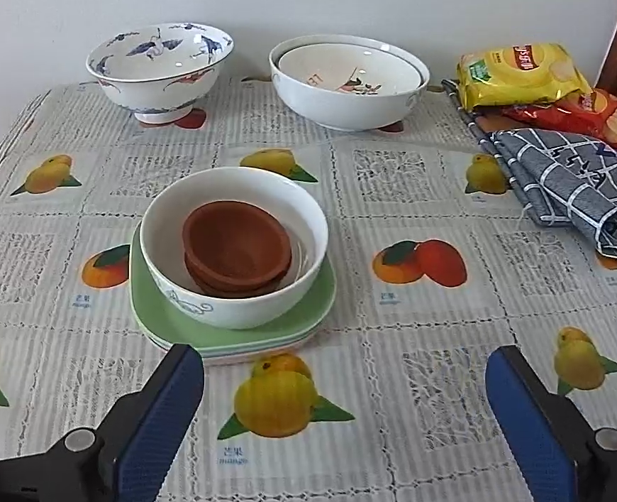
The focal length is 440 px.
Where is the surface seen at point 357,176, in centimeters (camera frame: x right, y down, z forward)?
(5.0, -7.7, 44.5)

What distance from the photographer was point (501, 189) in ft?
1.497

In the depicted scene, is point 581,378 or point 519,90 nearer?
point 581,378

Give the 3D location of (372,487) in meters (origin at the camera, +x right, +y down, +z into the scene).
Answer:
(0.037, 0.147, 0.241)

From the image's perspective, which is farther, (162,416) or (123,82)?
(123,82)

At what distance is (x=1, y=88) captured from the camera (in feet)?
1.782

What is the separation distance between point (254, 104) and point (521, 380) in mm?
510

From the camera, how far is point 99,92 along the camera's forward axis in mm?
540

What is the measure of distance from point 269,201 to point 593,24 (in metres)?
0.687

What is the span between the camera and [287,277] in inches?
11.44

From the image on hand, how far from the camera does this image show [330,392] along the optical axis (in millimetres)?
285

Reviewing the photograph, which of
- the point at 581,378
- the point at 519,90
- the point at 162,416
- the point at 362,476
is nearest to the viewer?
the point at 162,416

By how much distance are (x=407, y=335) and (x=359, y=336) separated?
0.037m

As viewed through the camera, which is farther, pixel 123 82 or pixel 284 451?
pixel 123 82

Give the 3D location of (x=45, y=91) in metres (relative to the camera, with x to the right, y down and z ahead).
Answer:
(-0.415, -0.241, 0.559)

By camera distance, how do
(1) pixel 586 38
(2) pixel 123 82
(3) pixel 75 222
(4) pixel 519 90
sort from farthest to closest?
(1) pixel 586 38 → (4) pixel 519 90 → (2) pixel 123 82 → (3) pixel 75 222

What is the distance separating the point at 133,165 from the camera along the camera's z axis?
43.1 cm

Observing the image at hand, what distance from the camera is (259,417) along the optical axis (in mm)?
269

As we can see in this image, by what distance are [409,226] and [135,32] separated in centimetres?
43.9

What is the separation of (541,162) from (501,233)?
92 millimetres

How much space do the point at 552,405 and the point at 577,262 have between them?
368 mm

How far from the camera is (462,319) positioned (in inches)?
13.13

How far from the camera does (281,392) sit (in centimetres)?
28.3
